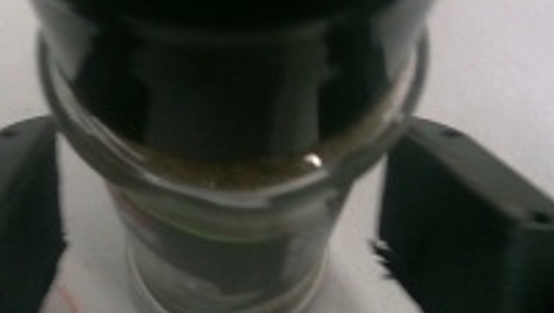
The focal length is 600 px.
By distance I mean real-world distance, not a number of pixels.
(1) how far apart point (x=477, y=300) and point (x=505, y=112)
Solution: Close to 91 millimetres.
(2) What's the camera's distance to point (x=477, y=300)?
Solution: Close to 78 millimetres.
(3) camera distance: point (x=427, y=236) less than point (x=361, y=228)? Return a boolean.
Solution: True
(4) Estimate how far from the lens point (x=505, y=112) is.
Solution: 159 millimetres from the camera.
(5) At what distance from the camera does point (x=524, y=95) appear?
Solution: 161 millimetres.
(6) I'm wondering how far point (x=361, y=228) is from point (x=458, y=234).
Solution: It comes to 61 millimetres.
